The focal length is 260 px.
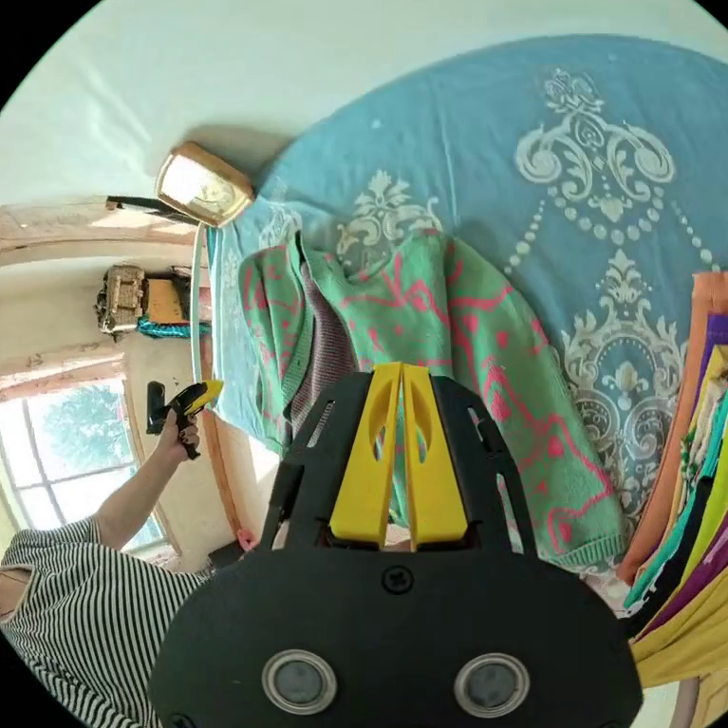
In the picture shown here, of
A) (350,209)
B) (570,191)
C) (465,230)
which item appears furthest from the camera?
(350,209)

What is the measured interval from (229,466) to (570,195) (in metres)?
3.964

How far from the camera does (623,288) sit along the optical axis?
219mm

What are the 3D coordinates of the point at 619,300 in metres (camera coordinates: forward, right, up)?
(0.224, 0.310, 0.084)

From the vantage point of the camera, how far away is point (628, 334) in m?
0.219

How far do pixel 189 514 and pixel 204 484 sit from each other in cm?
50.7

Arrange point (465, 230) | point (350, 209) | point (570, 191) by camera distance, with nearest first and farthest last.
point (570, 191) < point (465, 230) < point (350, 209)

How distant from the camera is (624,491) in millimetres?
220

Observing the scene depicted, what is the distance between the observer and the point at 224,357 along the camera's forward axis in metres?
1.054

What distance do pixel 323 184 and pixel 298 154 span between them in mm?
209

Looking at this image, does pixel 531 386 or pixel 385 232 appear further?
pixel 385 232

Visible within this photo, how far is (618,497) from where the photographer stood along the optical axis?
22.3 cm

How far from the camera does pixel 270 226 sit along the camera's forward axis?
746 millimetres

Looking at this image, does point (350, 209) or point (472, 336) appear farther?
point (350, 209)

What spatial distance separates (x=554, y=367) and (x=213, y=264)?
4.423 ft

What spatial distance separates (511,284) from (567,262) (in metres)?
0.084

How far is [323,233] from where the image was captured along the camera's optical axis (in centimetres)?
58.0

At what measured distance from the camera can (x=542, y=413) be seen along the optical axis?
0.946 feet

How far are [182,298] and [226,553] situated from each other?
3447mm

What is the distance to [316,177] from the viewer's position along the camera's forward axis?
23.07 inches

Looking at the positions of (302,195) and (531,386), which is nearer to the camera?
(531,386)

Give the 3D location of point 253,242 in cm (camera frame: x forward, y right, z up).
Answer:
(82.6, -38.4, 41.1)

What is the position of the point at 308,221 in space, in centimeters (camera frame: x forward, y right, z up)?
(61.9, -14.9, 35.8)
